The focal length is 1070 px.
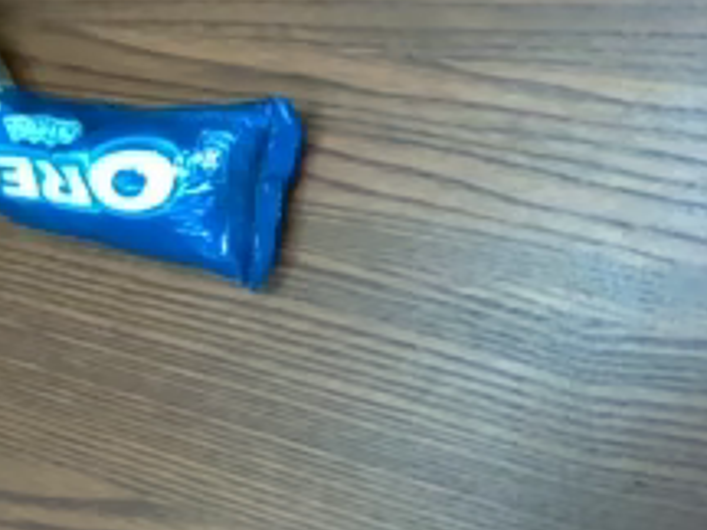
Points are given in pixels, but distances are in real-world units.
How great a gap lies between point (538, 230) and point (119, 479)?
0.548 ft

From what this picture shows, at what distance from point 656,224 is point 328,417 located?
0.117m

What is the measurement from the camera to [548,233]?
13.19 inches

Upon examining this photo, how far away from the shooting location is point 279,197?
1.138 ft

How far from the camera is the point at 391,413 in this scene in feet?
1.134

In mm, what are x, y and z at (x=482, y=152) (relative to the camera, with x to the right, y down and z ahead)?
(39, -36, 341)

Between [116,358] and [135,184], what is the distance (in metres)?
0.071

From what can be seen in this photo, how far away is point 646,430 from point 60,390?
0.198 meters

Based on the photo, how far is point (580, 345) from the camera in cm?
33.1

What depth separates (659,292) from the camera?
0.325 metres

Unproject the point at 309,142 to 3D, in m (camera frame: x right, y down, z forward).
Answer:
(-0.016, -0.042, 0.358)

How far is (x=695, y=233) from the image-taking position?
12.74 inches

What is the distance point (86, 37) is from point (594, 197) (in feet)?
0.622

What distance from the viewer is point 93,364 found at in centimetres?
37.7

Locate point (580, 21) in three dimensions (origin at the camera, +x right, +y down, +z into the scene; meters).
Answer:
(0.068, -0.075, 0.335)

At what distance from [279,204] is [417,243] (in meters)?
0.046

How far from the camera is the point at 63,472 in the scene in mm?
379

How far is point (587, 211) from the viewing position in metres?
0.332
